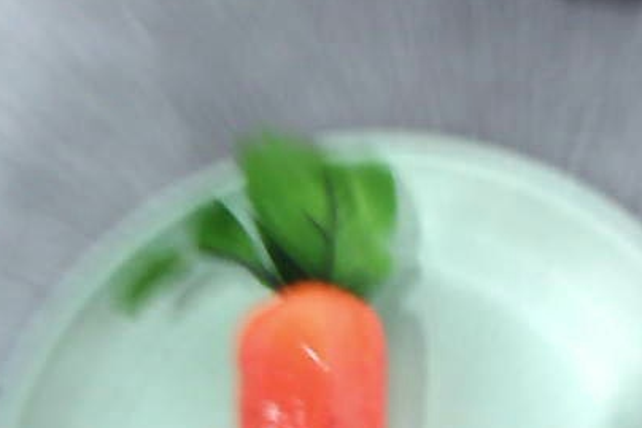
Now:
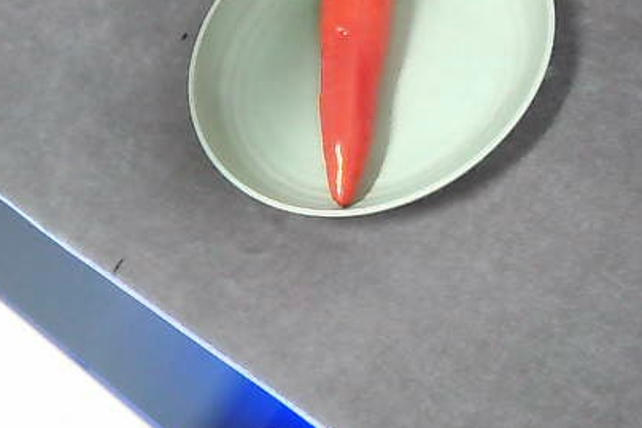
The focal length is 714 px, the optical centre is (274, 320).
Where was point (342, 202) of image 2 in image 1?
out of view
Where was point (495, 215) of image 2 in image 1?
out of view
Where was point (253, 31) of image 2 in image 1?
[109, 403]
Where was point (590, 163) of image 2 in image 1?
out of view
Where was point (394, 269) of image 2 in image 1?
out of view
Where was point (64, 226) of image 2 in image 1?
out of view
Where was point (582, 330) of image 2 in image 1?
out of view
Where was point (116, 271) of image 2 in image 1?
out of view
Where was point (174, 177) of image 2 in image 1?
out of view
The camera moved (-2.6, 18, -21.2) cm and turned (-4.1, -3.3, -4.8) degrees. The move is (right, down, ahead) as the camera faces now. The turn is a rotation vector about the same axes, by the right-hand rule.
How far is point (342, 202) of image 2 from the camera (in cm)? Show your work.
In image 1: out of view, so can't triangulate
Depth ≈ 36.9 cm
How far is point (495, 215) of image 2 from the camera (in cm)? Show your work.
In image 1: out of view, so can't triangulate
Depth ≈ 35.7 cm
